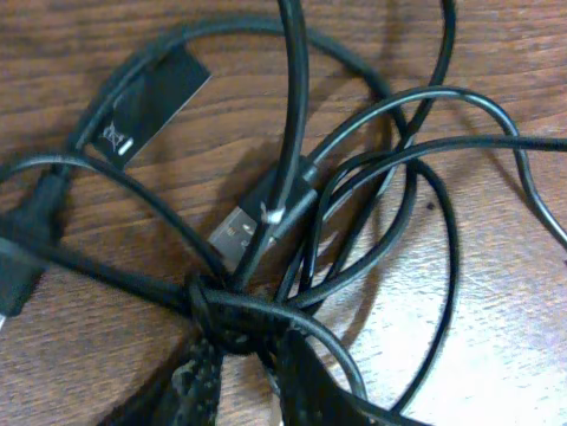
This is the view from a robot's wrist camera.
Moving a pointer leftward across the image, is the plug at pixel x=6, y=277 reached after the small connector at pixel x=229, y=238? yes
Placing cropped thumbnails of the small connector at pixel x=229, y=238 and the plug at pixel x=6, y=277 side by side in their original left-to-right order, which would be at the left end, the small connector at pixel x=229, y=238 or the plug at pixel x=6, y=277? the plug
